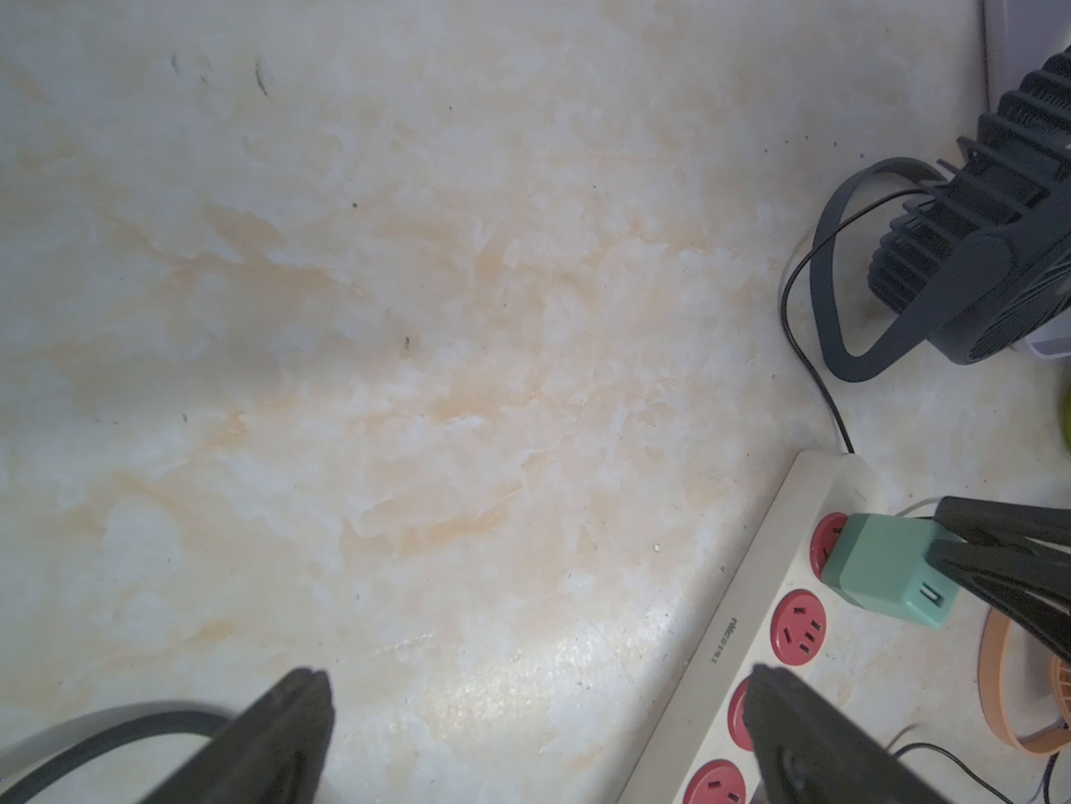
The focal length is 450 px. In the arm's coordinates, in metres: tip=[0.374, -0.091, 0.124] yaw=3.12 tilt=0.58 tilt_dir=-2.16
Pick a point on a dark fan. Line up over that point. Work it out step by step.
Dark fan: pixel (1013, 208)
Where the gripper would land: (440, 546)
Gap right in the picture ≈ 0.219 m
Gap up in the picture ≈ 0.133 m
Picture right, in the arm's axes = (cos(yaw), sin(yaw)) = (cos(3.12), sin(3.12)) = (-1.000, 0.022)
Picture up, in the arm's axes = (-sin(yaw), cos(yaw)) = (-0.022, -1.000)
Move = gap right × picture right + gap up × picture up = 0.219 × (-1.000, 0.022) + 0.133 × (-0.022, -1.000) = (-0.222, -0.128) m
Goal = tip + move = (0.374, -0.091) + (-0.222, -0.128) = (0.152, -0.219) m
Length of the move = √((-0.222)² + (-0.128)²) = 0.256 m
Already lined up (within 0.02 m)? 0.256 ≥ 0.02, so no
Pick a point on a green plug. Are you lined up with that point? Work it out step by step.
Green plug: pixel (882, 577)
Where the gripper would land: (440, 546)
Gap right in the picture ≈ 0.194 m
Gap up in the picture ≈ -0.016 m
Picture right, in the arm's axes = (cos(yaw), sin(yaw)) = (cos(3.12), sin(3.12)) = (-1.000, 0.022)
Picture up, in the arm's axes = (-sin(yaw), cos(yaw)) = (-0.022, -1.000)
Move = gap right × picture right + gap up × picture up = 0.194 × (-1.000, 0.022) + (-0.016) × (-0.022, -1.000) = (-0.194, 0.020) m
Goal = tip + move = (0.374, -0.091) + (-0.194, 0.020) = (0.180, -0.071) m
Length of the move = √((-0.194)² + 0.020²) = 0.195 m
Lined up (within 0.02 m)? 0.195 ≥ 0.02, so no
